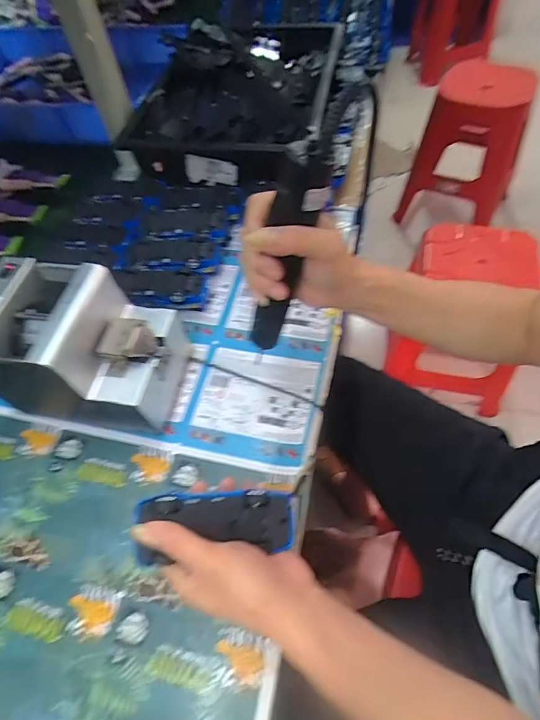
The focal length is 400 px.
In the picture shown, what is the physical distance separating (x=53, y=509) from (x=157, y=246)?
36.3cm

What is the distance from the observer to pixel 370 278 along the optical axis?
0.361m

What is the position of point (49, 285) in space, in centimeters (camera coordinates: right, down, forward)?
(-24.4, -8.2, 44.4)

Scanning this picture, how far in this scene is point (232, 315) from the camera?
21.48 inches

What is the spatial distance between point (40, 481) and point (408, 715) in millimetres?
403

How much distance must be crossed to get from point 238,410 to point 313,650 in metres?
0.247

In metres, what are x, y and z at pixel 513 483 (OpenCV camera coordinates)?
(0.301, 0.153, 0.496)

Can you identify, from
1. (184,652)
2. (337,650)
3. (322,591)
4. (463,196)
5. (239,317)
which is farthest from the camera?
(463,196)

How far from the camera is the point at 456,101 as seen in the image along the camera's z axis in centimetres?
131.0

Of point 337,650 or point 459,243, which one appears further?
point 459,243

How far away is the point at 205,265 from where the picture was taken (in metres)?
0.551

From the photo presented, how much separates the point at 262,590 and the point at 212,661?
120mm

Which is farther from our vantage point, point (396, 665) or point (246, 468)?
point (246, 468)

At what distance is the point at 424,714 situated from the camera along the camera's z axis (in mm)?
269

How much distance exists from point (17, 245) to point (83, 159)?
10.83 inches

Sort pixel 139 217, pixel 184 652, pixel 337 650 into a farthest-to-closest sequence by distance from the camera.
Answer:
1. pixel 139 217
2. pixel 184 652
3. pixel 337 650

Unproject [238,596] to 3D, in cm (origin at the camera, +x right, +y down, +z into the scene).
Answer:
(-2.2, 16.6, 28.2)

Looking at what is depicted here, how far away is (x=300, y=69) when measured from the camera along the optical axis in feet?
2.449

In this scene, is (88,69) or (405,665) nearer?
(405,665)

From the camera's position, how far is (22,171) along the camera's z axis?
79.2cm

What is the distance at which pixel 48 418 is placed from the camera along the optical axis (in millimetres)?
485

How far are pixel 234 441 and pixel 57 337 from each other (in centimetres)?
21.5

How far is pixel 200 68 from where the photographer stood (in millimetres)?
732
